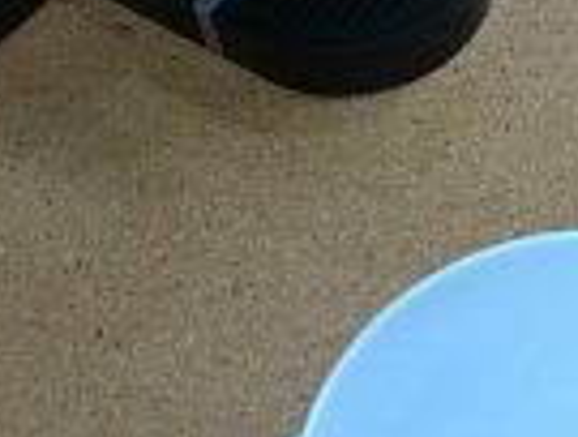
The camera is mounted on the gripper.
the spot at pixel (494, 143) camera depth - 49.3 centimetres
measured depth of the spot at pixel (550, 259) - 16.6 centimetres
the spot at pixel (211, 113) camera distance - 52.8 centimetres
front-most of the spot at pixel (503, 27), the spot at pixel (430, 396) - The spot at pixel (430, 396)
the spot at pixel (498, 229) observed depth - 47.1 centimetres
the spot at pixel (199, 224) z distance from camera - 49.9 centimetres
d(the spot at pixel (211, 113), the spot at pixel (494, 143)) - 11.5 centimetres
